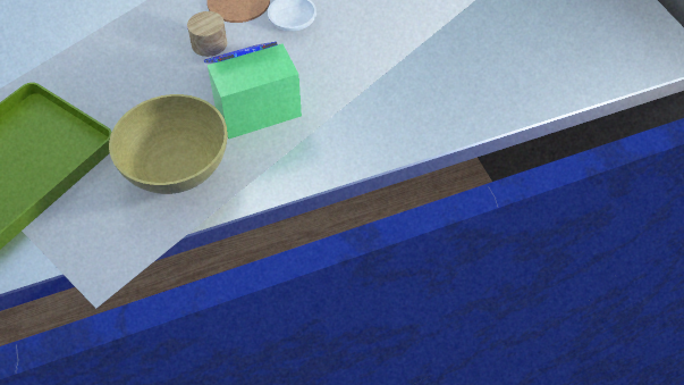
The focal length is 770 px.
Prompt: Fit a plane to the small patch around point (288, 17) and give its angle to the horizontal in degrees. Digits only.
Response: 0

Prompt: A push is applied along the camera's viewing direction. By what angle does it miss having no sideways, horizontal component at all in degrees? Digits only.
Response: 35

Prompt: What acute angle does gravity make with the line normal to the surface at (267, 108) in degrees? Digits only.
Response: 90

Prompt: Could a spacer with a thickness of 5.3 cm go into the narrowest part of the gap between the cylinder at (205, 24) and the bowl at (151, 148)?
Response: yes

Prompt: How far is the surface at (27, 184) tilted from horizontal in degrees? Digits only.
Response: 0

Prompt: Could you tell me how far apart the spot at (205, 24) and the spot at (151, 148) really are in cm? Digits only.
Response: 18.7

